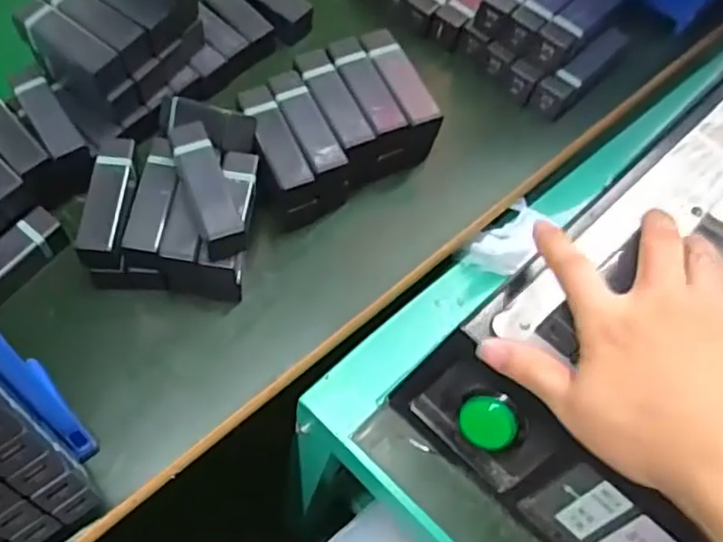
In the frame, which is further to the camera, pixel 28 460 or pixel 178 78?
pixel 178 78

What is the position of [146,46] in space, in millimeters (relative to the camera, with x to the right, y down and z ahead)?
(-158, -160, 453)

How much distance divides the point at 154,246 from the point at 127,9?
18.5 cm

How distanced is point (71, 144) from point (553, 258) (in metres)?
0.321

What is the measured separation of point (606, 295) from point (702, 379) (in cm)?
6.7

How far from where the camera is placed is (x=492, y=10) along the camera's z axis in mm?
536

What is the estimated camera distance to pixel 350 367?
0.473m

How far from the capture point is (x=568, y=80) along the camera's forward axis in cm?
53.7

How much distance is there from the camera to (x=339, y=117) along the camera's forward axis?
1.516 ft

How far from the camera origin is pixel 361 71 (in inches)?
19.03

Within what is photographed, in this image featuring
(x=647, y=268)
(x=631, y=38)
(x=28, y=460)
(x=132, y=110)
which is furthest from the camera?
(x=631, y=38)

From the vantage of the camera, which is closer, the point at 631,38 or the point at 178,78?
the point at 178,78

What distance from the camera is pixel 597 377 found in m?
0.342

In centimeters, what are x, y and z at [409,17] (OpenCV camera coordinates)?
(3.1, -20.6, 56.5)

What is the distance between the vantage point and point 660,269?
377mm

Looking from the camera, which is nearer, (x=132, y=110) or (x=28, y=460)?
(x=28, y=460)

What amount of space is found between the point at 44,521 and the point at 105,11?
1.162 ft

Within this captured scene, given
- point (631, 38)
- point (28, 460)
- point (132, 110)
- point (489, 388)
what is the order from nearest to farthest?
1. point (28, 460)
2. point (489, 388)
3. point (132, 110)
4. point (631, 38)

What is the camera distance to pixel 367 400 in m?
0.460

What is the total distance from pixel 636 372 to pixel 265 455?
1.683 feet

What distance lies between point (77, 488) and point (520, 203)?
14.88 inches

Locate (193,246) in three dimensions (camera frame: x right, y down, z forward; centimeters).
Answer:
(-11.2, -1.5, 40.0)

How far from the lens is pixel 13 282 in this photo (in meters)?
0.408
